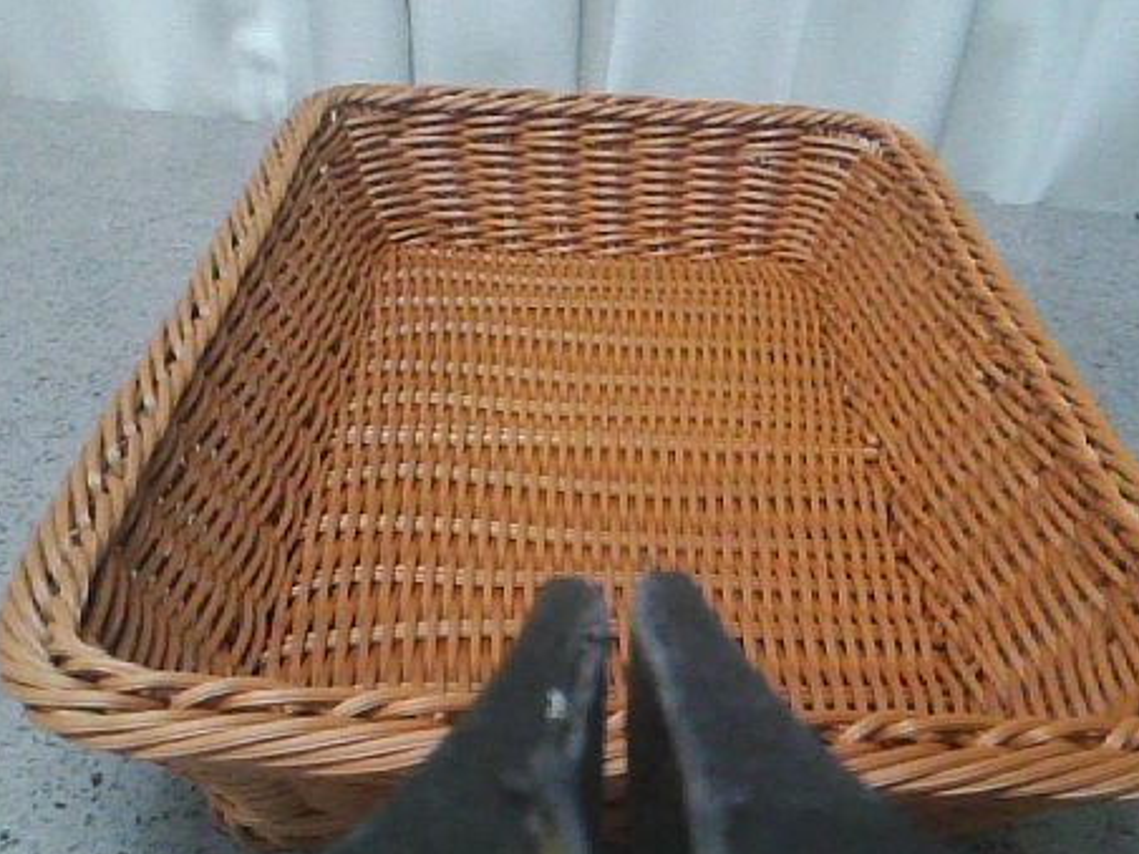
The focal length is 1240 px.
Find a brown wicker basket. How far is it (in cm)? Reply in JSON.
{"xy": [495, 343], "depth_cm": 43.0}
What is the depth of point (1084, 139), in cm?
60.3
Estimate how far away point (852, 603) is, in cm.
32.9
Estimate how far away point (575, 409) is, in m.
0.398
